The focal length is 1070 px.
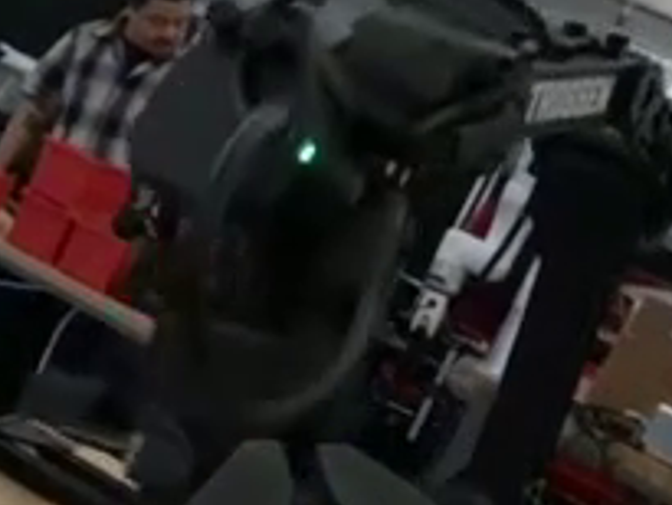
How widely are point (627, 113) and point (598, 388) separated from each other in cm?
206.0

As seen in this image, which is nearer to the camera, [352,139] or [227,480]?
[227,480]

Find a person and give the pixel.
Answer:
(96, 73)

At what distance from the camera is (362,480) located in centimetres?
9.4

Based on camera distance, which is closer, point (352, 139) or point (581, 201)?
point (352, 139)

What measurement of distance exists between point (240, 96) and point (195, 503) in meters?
0.28

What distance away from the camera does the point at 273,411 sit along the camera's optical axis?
35.1 centimetres

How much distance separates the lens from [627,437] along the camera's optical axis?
8.032 feet

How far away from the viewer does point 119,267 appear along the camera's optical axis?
2.39m

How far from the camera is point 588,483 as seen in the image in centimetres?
261.0

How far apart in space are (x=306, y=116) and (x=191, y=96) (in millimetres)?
41

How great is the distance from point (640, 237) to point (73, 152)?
6.518 feet

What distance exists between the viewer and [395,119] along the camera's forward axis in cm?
40.9

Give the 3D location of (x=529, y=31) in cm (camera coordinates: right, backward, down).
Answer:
(8.8, -51.2, -10.2)

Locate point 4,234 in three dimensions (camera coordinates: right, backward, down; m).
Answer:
(-0.804, -2.508, -0.044)

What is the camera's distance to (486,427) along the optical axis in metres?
0.72

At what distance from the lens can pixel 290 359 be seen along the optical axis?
0.36 meters
